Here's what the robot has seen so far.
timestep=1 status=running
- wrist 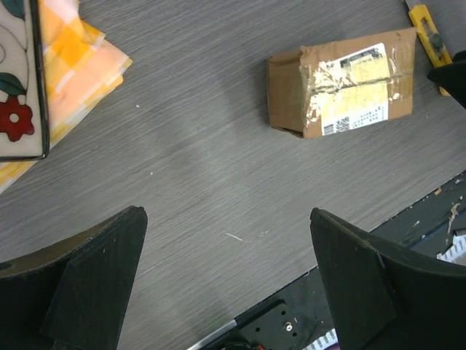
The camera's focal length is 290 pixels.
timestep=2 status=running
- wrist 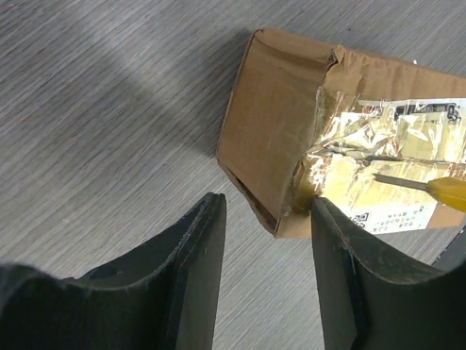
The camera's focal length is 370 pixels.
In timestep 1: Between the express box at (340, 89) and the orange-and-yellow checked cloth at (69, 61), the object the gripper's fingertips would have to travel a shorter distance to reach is the express box.
